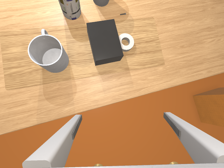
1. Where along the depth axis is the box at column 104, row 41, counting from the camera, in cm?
42.1cm
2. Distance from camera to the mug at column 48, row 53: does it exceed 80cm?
nope
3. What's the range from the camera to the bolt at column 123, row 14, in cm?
50.3cm
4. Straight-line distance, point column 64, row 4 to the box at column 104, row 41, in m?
0.166m
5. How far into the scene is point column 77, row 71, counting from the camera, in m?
0.455m
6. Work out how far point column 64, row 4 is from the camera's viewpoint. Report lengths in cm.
39.6cm
